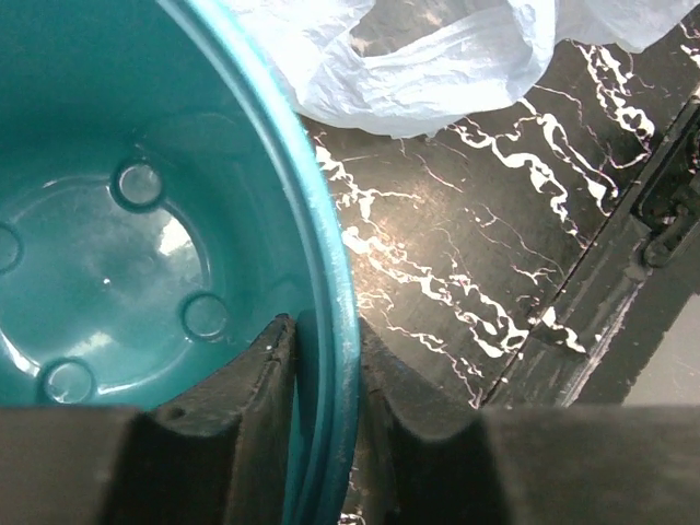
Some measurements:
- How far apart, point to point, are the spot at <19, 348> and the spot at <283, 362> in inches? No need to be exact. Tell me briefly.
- About 5 in apart.
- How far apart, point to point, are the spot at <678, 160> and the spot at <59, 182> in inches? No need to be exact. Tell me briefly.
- About 20 in apart.
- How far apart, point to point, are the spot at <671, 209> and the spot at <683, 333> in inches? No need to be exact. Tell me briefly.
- About 5 in apart.
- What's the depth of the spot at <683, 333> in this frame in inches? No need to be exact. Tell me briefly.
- Around 19 in.
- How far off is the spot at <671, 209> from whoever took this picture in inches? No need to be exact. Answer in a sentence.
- It's roughly 18 in from the lens.
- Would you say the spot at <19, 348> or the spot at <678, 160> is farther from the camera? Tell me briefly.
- Farther: the spot at <678, 160>
